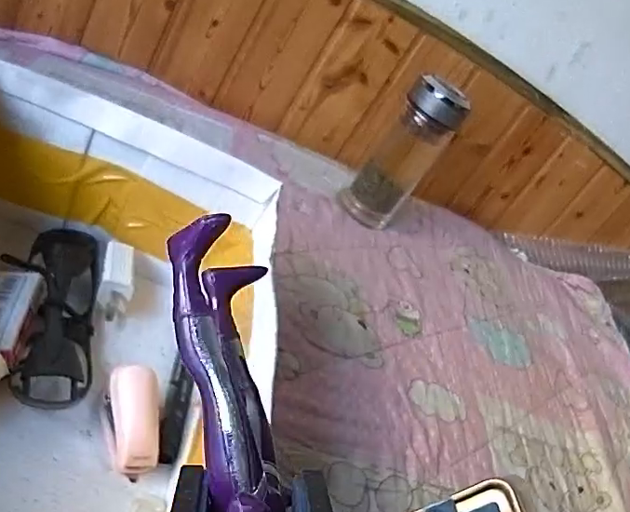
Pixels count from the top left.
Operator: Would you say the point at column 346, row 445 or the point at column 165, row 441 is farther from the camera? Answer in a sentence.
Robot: The point at column 346, row 445 is more distant.
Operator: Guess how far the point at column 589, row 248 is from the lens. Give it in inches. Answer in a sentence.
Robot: The depth is 35.9 inches.
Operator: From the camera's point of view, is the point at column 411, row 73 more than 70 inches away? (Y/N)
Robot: N
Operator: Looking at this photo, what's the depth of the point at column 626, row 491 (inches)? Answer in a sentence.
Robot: I'd say 22.5 inches.
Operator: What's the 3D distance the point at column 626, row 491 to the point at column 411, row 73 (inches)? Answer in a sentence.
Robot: I get 22.6 inches.
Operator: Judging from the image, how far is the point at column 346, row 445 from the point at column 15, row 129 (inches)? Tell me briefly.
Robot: Straight line: 12.8 inches.
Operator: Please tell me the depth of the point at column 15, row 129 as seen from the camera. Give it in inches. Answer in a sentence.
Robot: It's about 13.6 inches away.
